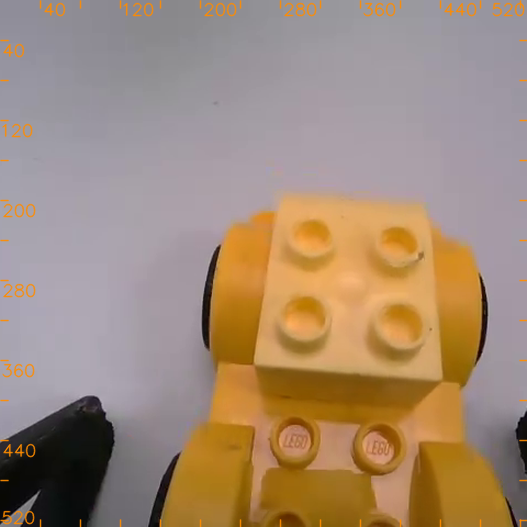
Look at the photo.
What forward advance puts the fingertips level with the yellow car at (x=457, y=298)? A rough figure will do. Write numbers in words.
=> six millimetres
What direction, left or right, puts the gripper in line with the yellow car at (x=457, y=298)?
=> right
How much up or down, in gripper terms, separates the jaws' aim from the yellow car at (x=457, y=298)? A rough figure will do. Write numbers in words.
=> twenty-eight millimetres up
